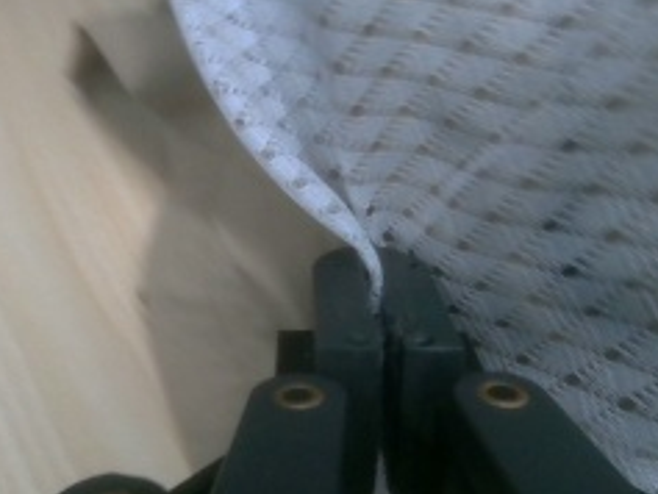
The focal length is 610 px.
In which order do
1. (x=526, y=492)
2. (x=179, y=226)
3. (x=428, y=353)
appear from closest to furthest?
(x=526, y=492)
(x=428, y=353)
(x=179, y=226)

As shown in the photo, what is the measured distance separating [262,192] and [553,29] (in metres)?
0.081

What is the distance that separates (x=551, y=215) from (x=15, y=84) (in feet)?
0.451

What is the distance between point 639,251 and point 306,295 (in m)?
0.077

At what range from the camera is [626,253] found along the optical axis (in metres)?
0.094

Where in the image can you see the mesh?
(620, 131)

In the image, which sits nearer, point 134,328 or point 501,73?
point 501,73

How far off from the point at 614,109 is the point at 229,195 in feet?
0.303

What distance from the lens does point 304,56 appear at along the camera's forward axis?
0.106 metres

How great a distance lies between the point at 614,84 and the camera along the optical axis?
90 millimetres

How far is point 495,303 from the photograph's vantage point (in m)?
0.107

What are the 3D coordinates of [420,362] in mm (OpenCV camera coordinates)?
(12, 15, 78)

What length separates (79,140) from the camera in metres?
0.154

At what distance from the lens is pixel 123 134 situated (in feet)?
0.509

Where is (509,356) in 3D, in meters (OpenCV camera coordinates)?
(0.033, 0.020, 0.110)

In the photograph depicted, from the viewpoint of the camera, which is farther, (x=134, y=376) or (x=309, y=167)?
(x=134, y=376)

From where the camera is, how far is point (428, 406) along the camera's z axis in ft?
0.257

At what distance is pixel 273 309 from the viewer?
147 mm
